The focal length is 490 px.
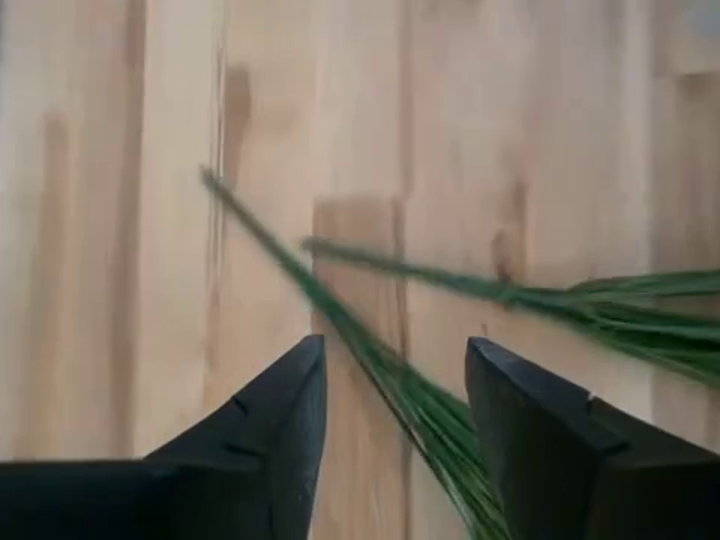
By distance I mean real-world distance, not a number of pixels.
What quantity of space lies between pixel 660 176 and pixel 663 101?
0.028m

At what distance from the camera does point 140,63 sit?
0.236 m

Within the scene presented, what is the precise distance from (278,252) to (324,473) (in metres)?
0.095

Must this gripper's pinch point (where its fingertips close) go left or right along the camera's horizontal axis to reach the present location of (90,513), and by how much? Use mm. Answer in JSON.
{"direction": "left", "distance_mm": 29}

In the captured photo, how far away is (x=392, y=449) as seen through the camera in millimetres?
197

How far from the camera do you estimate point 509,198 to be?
19.2cm

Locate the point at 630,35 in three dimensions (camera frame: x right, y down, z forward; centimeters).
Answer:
(10.2, -8.9, 18.4)

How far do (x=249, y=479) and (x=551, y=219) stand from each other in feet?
0.539

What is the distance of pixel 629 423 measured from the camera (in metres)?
0.067

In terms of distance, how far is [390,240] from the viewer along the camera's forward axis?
7.94 inches

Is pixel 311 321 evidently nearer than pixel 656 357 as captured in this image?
No

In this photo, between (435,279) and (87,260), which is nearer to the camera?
(435,279)

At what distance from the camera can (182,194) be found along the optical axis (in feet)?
0.743

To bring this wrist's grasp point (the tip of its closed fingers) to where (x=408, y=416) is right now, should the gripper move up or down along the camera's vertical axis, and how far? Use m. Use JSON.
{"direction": "down", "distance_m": 0.040}

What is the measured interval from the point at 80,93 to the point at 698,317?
0.957 feet

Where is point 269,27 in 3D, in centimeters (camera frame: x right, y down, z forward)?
(-4.1, -11.0, 22.0)

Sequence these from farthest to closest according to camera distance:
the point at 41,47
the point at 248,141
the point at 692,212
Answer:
1. the point at 41,47
2. the point at 248,141
3. the point at 692,212

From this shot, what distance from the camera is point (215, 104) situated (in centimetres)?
22.5

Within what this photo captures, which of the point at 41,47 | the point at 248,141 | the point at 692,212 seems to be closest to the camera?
the point at 692,212

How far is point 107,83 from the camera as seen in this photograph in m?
0.240

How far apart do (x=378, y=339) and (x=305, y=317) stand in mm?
33

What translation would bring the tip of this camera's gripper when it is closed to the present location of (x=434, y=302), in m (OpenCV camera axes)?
(0.021, -0.006, 0.087)

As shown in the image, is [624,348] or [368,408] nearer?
[624,348]

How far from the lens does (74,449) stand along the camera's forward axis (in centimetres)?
23.3

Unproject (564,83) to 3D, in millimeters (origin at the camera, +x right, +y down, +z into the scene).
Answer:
(79, -72, 189)

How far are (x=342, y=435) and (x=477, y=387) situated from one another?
0.390ft

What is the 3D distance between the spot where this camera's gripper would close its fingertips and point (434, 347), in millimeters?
89
